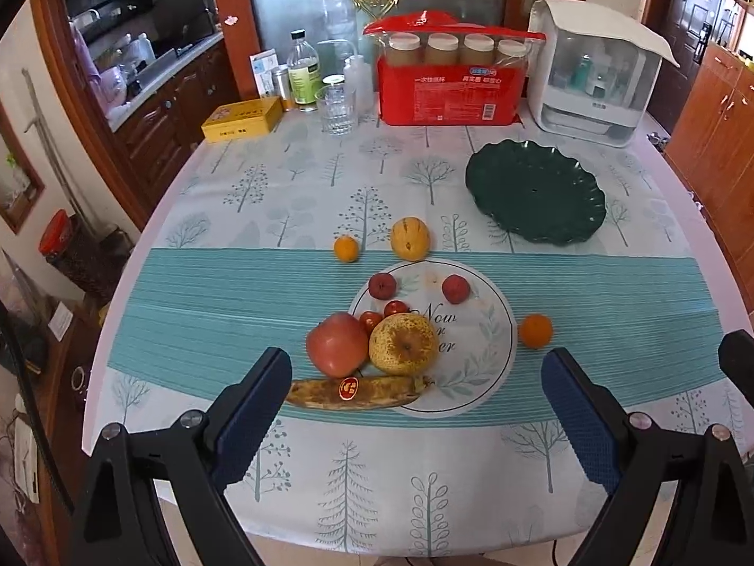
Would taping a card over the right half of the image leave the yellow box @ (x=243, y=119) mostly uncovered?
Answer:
yes
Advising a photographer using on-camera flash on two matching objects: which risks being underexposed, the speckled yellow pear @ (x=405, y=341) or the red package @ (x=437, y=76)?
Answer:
the red package
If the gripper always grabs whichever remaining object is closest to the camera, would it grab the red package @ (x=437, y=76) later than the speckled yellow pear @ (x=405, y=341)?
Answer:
yes
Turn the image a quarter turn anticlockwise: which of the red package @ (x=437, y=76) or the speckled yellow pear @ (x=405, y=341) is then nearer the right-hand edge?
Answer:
the speckled yellow pear
